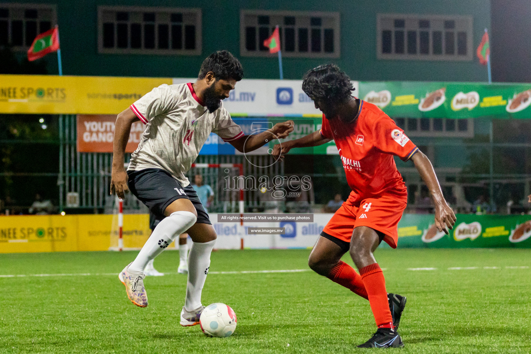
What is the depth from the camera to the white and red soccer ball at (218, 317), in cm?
469.1
